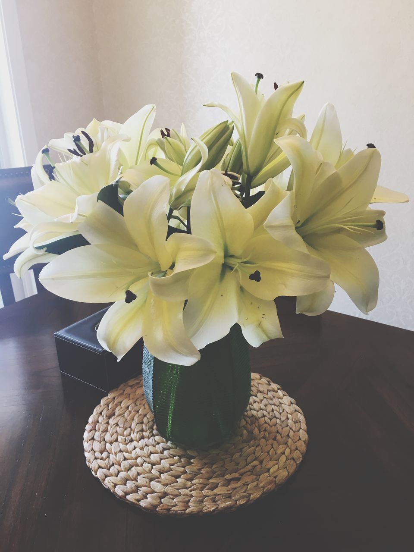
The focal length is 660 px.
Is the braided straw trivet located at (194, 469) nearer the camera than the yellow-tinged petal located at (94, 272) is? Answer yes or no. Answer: no
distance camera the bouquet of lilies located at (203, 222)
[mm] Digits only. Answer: 644
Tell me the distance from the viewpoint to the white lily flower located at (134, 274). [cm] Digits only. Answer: 68.5
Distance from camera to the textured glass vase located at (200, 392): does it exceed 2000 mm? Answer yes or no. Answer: no
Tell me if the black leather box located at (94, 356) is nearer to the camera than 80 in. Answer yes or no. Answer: yes
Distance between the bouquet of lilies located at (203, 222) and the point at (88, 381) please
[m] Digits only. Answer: 0.456
